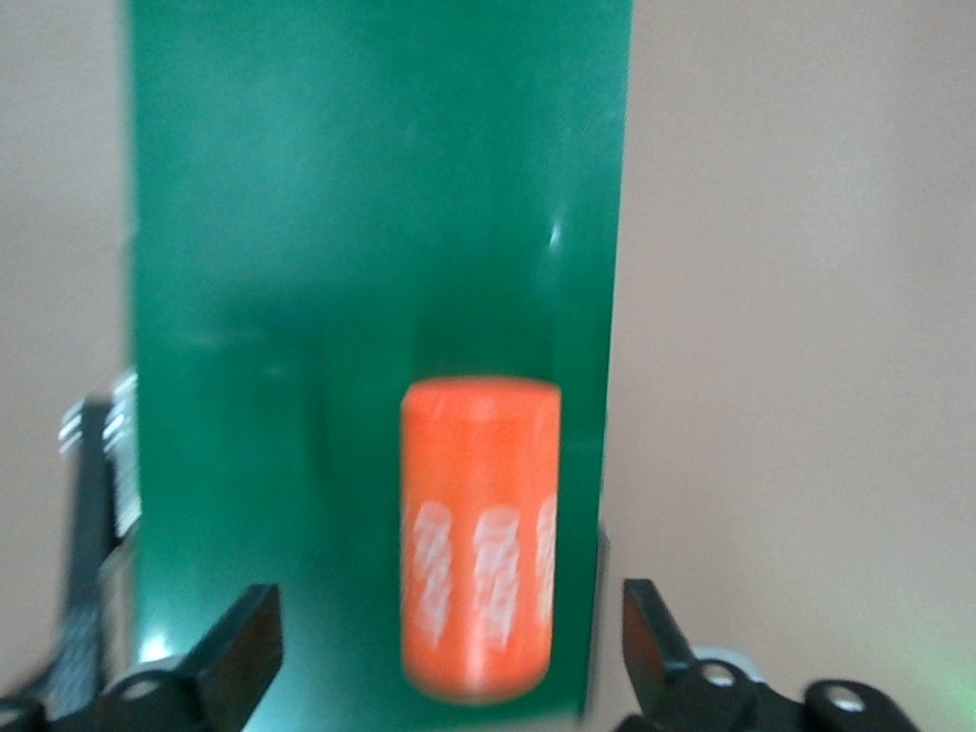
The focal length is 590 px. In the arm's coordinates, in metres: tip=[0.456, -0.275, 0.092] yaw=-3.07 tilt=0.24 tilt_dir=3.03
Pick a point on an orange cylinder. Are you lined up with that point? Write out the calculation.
Orange cylinder: pixel (481, 539)
Going straight down, the gripper lands at: (455, 596)
Offset right in the image: about 0.007 m
Offset up in the image: about 0.019 m
Image right, in the arm's axes = (cos(yaw), sin(yaw)) = (cos(-3.07), sin(-3.07)) = (-0.997, -0.072)
Image up, in the arm's axes = (-sin(yaw), cos(yaw)) = (0.072, -0.997)
Move = offset right * image right + offset up * image up = 0.007 * (-0.997, -0.072) + 0.019 * (0.072, -0.997) = (-0.006, -0.019) m
Goal = tip + move = (0.456, -0.275) + (-0.006, -0.019) = (0.450, -0.294) m
Length of the move = sqrt((-0.006)^2 + (-0.019)^2) = 0.01992 m
Lined up (within 0.02 m)? 0.01992 < 0.02, so yes
